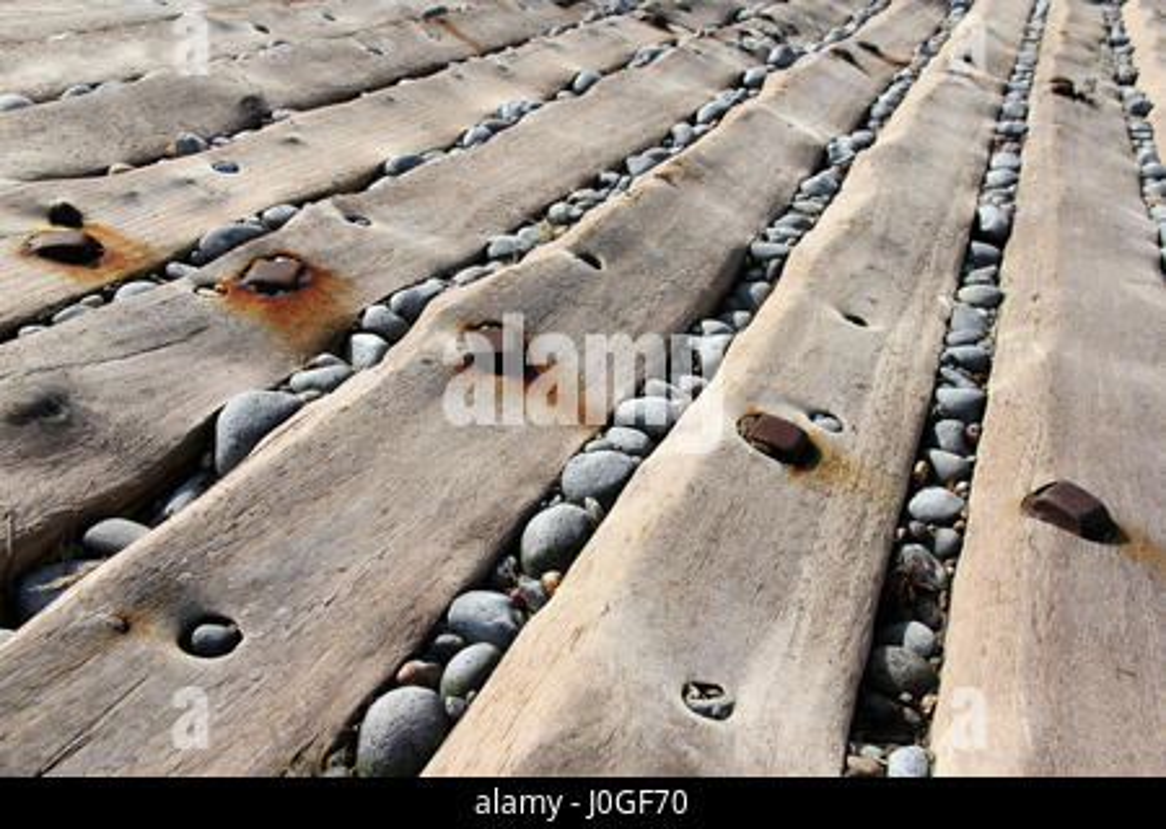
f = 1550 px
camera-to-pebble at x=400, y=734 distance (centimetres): 77
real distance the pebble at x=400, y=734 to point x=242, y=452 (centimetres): 24
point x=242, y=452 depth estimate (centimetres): 93
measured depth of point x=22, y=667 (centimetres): 77
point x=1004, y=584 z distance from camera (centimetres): 89
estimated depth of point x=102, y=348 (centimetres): 98
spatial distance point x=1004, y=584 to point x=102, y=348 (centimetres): 57
